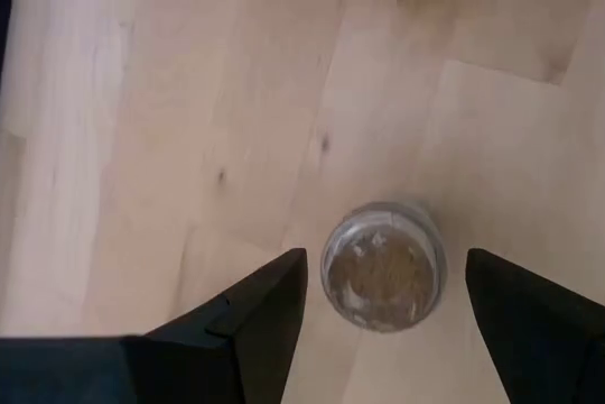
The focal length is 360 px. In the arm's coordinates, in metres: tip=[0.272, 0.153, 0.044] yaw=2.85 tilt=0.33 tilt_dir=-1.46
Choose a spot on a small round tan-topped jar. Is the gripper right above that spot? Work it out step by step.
Small round tan-topped jar: pixel (383, 266)
Spot straight below the gripper: (388, 267)
Offset right in the picture ≈ -0.002 m
Offset up in the picture ≈ 0.000 m
Picture right, in the arm's axes = (cos(yaw), sin(yaw)) = (cos(2.85), sin(2.85)) = (-0.958, 0.287)
Picture up, in the arm's axes = (-sin(yaw), cos(yaw)) = (-0.287, -0.958)
Move = offset right × picture right + offset up × picture up = -0.002 × (-0.958, 0.287) + 0.000 × (-0.287, -0.958) = (0.002, -0.001) m
Goal = tip + move = (0.272, 0.153) + (0.002, -0.001) = (0.274, 0.152) m
Length of the move = √(0.002² + (-0.001)²) = 0.002 m
Lined up (within 0.02 m)? 0.002 < 0.02, so yes
